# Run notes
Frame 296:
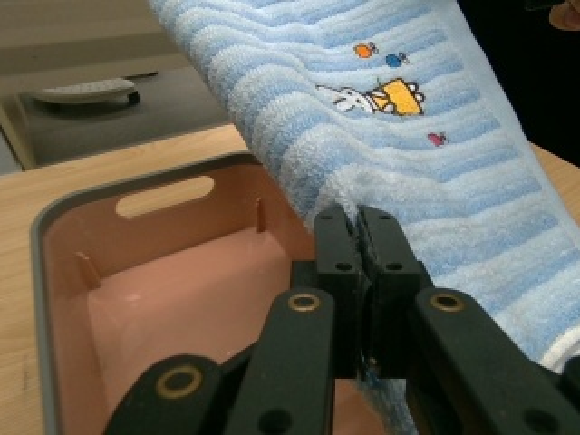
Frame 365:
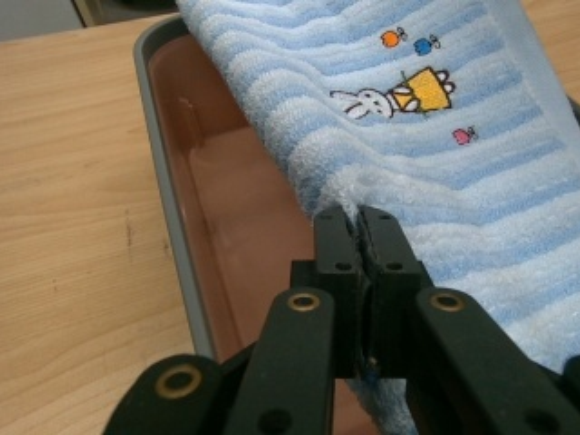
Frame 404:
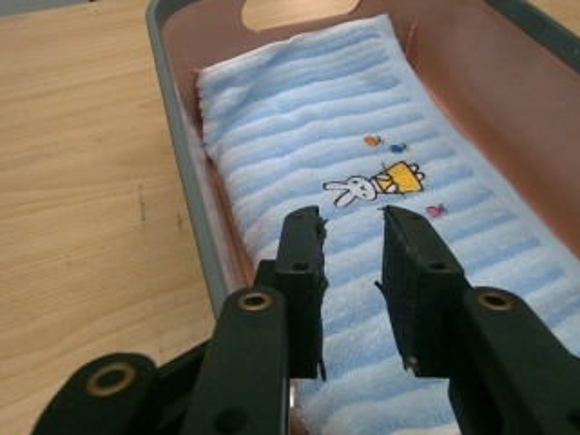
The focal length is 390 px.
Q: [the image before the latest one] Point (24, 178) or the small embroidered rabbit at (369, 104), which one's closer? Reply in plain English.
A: It looks like the small embroidered rabbit at (369, 104) is nearer.
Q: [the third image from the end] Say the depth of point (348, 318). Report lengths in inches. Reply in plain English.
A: Close to 3.2 in.
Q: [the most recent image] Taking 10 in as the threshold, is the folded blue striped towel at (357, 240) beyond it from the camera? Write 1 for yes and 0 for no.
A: 0
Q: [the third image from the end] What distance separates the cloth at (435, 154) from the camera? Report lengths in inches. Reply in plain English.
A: 6.8 in from the camera.
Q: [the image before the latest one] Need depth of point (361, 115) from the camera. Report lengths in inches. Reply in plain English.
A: Around 6.8 in.
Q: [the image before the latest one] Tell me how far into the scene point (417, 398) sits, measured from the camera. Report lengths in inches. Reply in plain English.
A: It's about 2.9 in away.
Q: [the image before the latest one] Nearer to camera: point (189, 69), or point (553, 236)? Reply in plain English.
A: The nearer one is point (553, 236).
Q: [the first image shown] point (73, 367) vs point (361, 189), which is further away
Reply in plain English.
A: Point (73, 367) sits farther back.
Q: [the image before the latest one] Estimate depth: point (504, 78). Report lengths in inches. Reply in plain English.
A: Somewhere near 6.8 in.
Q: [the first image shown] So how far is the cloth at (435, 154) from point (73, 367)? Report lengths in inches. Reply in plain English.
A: Around 9.2 in, point to point.
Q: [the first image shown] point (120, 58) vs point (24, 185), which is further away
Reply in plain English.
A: It's point (120, 58).
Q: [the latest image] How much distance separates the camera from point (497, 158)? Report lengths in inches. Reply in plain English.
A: It's roughly 9.6 in from the lens.
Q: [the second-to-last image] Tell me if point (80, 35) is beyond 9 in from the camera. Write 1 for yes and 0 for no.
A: 1
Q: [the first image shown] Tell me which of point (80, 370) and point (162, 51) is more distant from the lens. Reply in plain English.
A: Point (162, 51) is further.
